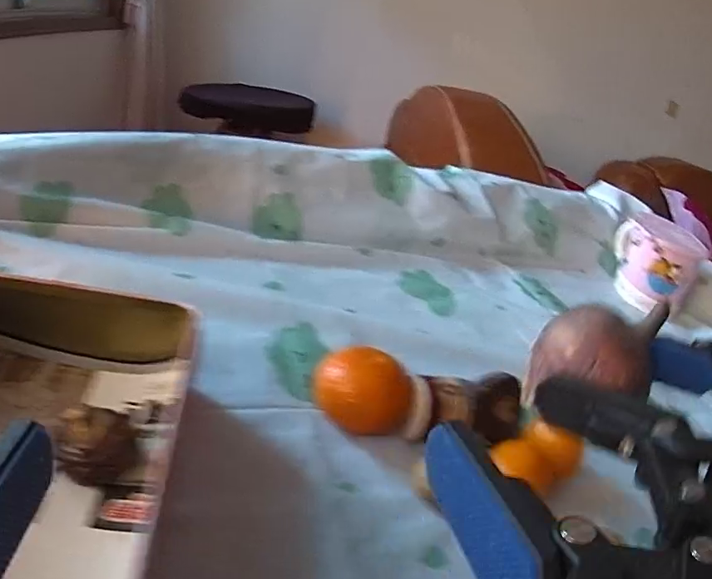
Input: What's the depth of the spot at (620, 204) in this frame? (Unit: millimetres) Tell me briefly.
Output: About 615 mm.
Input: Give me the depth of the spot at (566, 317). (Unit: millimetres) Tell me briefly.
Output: It's 168 mm away.
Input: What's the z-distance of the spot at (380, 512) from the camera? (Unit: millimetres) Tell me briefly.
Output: Depth: 206 mm.
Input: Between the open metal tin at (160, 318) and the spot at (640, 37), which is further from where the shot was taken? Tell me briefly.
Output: The spot at (640, 37) sits farther back.
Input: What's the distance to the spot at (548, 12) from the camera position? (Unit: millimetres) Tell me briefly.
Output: It's roughly 2225 mm from the lens.
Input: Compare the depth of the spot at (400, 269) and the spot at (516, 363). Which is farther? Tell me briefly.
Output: The spot at (400, 269) is further away.
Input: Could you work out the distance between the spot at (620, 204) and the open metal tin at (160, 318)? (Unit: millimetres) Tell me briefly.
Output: Around 610 mm, point to point.
